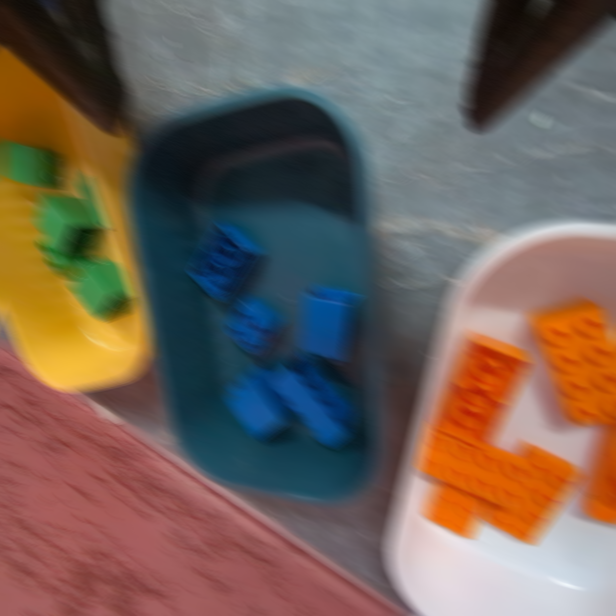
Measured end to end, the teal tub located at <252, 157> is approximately 243 mm.
